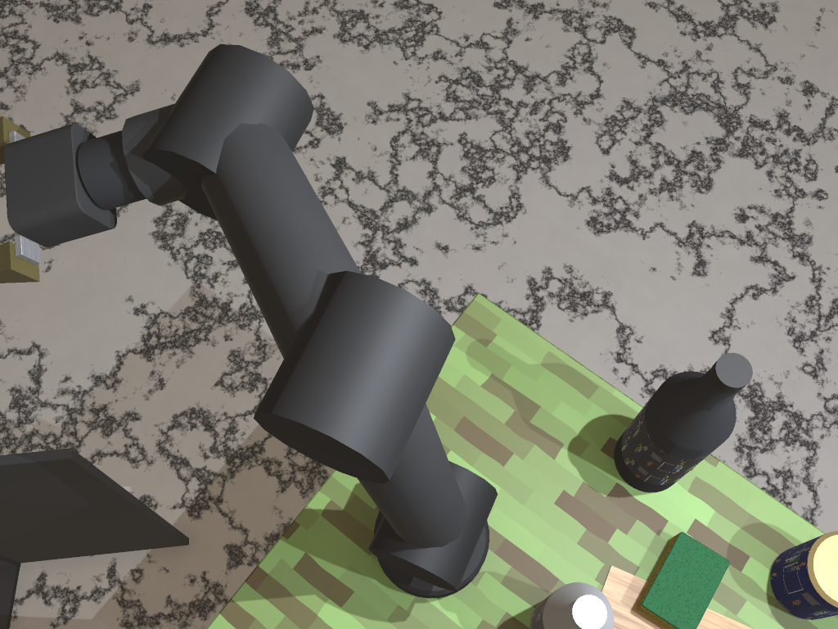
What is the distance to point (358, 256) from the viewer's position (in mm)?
2188

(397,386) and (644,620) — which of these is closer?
(397,386)

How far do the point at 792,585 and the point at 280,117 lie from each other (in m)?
0.673

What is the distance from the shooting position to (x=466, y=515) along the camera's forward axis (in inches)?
34.87

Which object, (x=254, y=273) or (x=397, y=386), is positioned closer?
(x=397, y=386)

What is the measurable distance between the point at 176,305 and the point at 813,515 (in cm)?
142.7

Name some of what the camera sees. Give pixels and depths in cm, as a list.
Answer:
- sponge (682,583): 97.8 cm

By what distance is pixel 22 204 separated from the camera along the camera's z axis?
72.5 centimetres

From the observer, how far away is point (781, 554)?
101.6 centimetres

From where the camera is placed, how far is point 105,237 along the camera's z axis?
2.199 metres

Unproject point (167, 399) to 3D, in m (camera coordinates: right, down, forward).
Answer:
(-0.538, 0.181, 2.056)

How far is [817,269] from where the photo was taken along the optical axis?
7.180 ft

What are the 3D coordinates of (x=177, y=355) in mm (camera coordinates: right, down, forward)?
(-524, 88, 2094)

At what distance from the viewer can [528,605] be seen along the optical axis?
3.283 ft

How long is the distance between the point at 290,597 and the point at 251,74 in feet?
1.836

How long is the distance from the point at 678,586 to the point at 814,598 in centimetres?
12.9

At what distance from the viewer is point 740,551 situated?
1.024 metres

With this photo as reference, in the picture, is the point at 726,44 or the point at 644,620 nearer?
the point at 644,620
